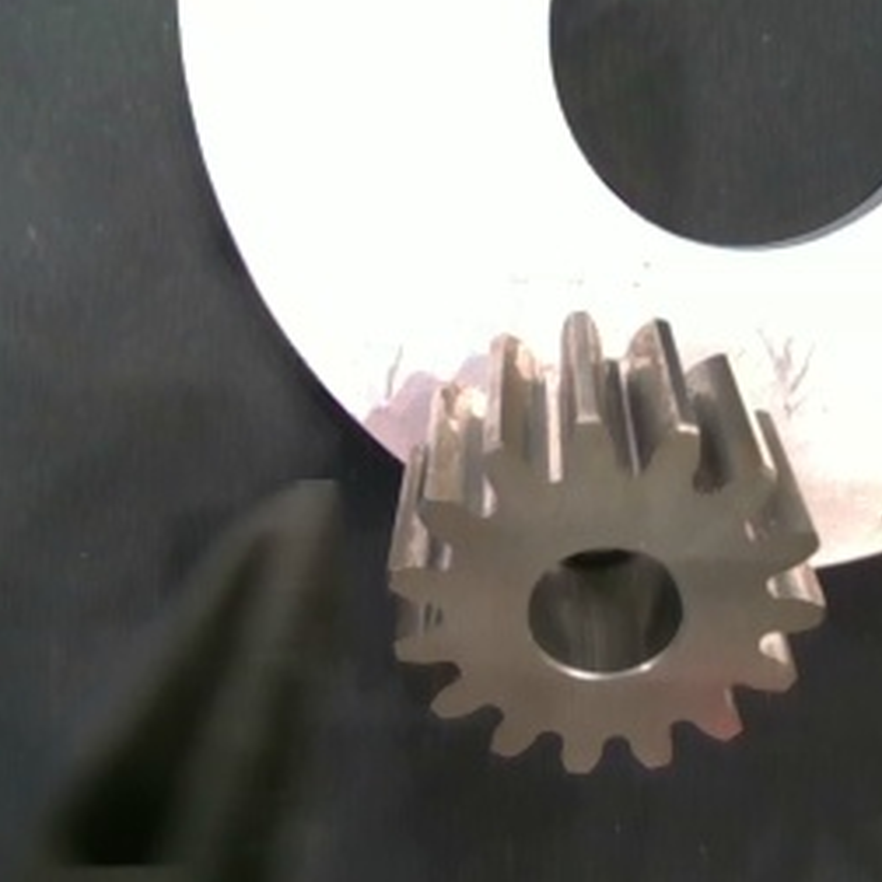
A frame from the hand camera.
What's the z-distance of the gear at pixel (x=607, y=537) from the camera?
approx. 107mm
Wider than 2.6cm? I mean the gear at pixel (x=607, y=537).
yes
